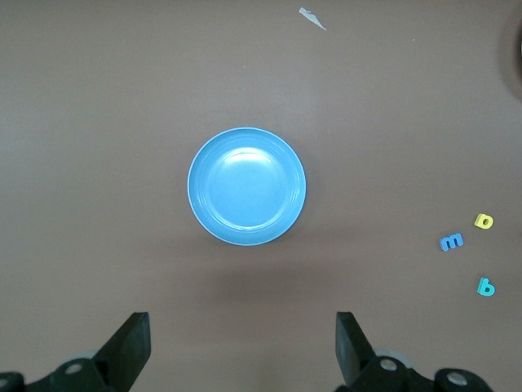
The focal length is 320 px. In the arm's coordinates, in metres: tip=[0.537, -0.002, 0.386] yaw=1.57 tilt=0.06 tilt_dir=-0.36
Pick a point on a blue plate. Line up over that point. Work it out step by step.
Blue plate: at (246, 187)
Where the gripper would land: (262, 204)
Error right in the image ≈ -0.027 m
Error up in the image ≈ 0.029 m
Image right, in the arm's axes = (cos(yaw), sin(yaw)) = (cos(1.57), sin(1.57)) = (0.001, 1.000)
Image up, in the arm's axes = (-sin(yaw), cos(yaw)) = (-1.000, 0.001)
Move = error right × image right + error up × image up = -0.027 × (0.001, 1.000) + 0.029 × (-1.000, 0.001) = (-0.029, -0.027) m
New position = tip + move = (0.537, -0.002) + (-0.029, -0.027) = (0.508, -0.029) m
Length of the move = √((-0.029)² + (-0.027)²) = 0.040 m
Lined up already (within 0.02 m)? 0.040 ≥ 0.02, so no
